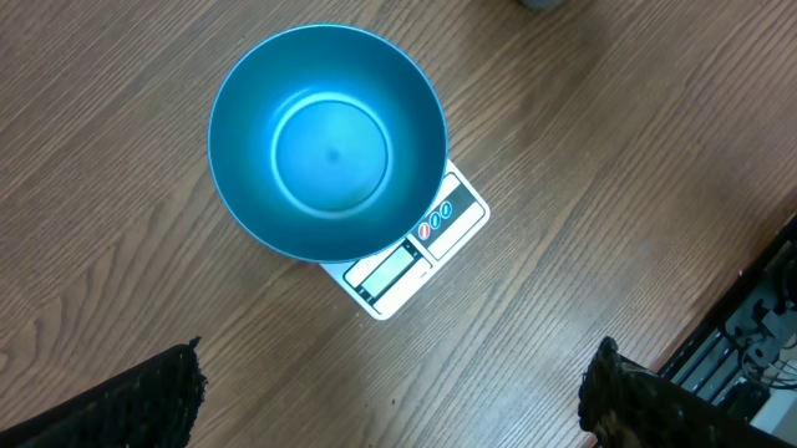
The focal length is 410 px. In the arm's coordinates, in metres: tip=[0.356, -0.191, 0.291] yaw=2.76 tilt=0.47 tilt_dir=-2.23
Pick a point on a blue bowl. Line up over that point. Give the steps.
Blue bowl: at (328, 132)
Going straight down, the gripper lands at: (356, 260)
Offset right in the picture: about -0.026 m
Offset up in the picture: about 0.110 m
Picture right, in the arm's axes = (cos(yaw), sin(yaw)) = (cos(2.76), sin(2.76)) = (-0.928, 0.372)
Picture up, in the arm's axes = (-sin(yaw), cos(yaw)) = (-0.372, -0.928)
Move = offset right * picture right + offset up * picture up = -0.026 * (-0.928, 0.372) + 0.110 * (-0.372, -0.928) = (-0.017, -0.112) m
Target = tip + move = (0.356, -0.191) + (-0.017, -0.112) = (0.339, -0.303) m
Distance to move = sqrt((-0.017)^2 + (-0.112)^2) = 0.113 m
Lined up before moving (within 0.02 m)? 0.113 >= 0.02, so no
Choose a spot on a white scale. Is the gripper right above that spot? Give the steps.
White scale: at (380, 279)
Going straight down, the gripper lands at: (356, 260)
Offset right in the picture: about 0.022 m
Offset up in the picture: about -0.018 m
Picture right, in the arm's axes = (cos(yaw), sin(yaw)) = (cos(2.76), sin(2.76)) = (-0.928, 0.372)
Picture up, in the arm's axes = (-sin(yaw), cos(yaw)) = (-0.372, -0.928)
Move = offset right * picture right + offset up * picture up = 0.022 * (-0.928, 0.372) + (-0.018) * (-0.372, -0.928) = (-0.014, 0.025) m
Target = tip + move = (0.356, -0.191) + (-0.014, 0.025) = (0.342, -0.166) m
Distance to move = sqrt((-0.014)^2 + 0.025^2) = 0.029 m
Lined up (within 0.02 m)? 0.029 >= 0.02, so no
